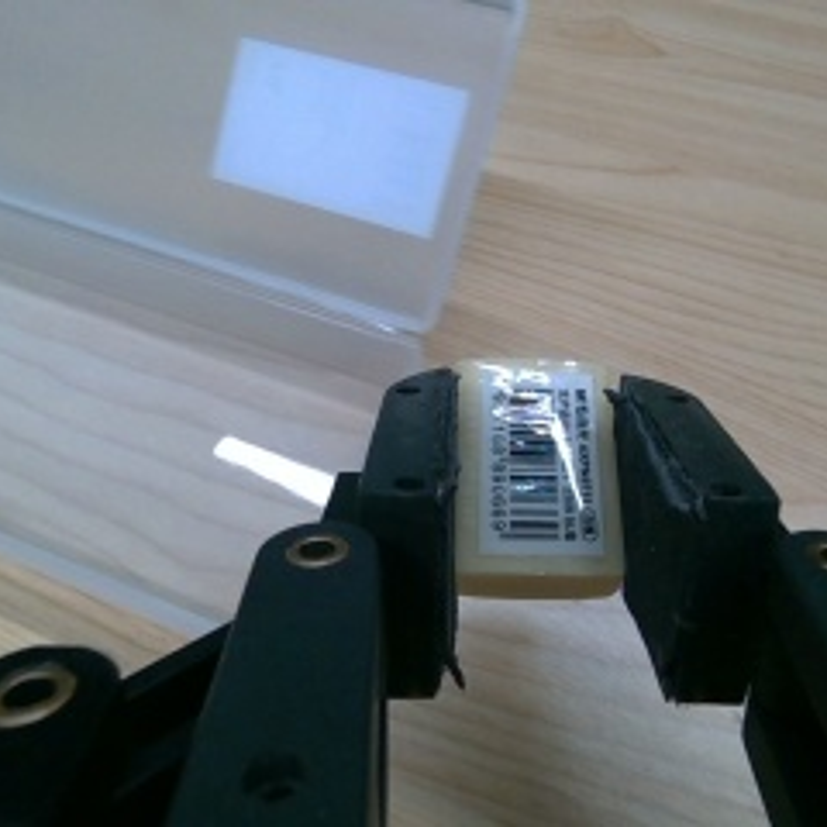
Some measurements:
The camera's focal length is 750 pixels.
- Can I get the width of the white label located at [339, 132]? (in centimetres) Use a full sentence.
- From the image, the width of the white label located at [339, 132] is estimated at 3.1 cm.
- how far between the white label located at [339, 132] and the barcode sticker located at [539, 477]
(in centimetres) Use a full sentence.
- The barcode sticker located at [539, 477] lies at a distance from the white label located at [339, 132] of about 10.2 cm.
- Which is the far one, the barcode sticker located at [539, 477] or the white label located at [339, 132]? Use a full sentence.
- From the camera's viewpoint, the farther of the barcode sticker located at [539, 477] and the white label located at [339, 132] is the white label.
